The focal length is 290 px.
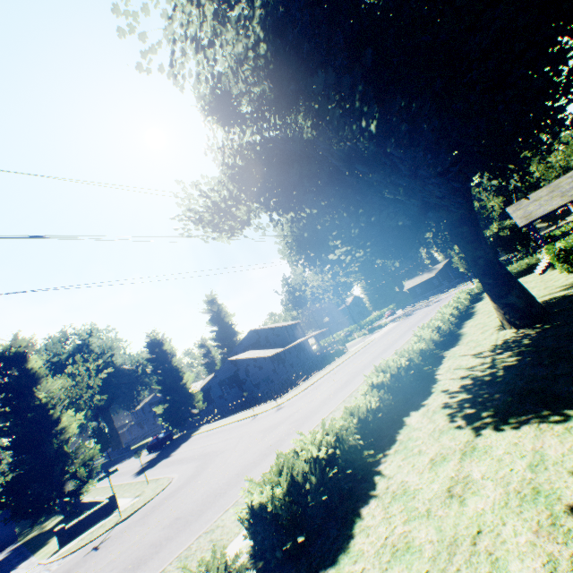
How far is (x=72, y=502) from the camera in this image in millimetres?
24125

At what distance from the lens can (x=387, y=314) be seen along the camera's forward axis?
237 ft

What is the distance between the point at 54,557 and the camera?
45.5 feet

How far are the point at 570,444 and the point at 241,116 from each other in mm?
13082

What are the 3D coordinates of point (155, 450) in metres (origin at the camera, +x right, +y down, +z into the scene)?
(-17.41, 21.81, 38.03)

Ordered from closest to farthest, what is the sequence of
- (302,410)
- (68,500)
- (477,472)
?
1. (477,472)
2. (302,410)
3. (68,500)

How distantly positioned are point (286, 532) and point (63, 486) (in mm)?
25980

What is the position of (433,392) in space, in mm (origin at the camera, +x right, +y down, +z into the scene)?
(5731, 4128, 11148)

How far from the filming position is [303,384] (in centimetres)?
3023

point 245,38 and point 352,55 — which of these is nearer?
point 352,55

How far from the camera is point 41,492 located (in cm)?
2197

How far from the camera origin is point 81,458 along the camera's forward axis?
25.2 m

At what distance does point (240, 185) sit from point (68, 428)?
26.7 metres

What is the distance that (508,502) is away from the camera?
4.87 metres

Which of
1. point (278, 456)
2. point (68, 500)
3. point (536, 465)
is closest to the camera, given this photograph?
point (536, 465)

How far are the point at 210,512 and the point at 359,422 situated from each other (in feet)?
21.0

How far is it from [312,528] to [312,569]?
0.82 m

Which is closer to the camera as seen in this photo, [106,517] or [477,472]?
[477,472]

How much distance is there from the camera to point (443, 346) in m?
17.5

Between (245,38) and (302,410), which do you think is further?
(302,410)

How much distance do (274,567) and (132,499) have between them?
54.5 feet

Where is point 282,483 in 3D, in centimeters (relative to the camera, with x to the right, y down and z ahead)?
(-9, 459, 670)

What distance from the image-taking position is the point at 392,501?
6285mm
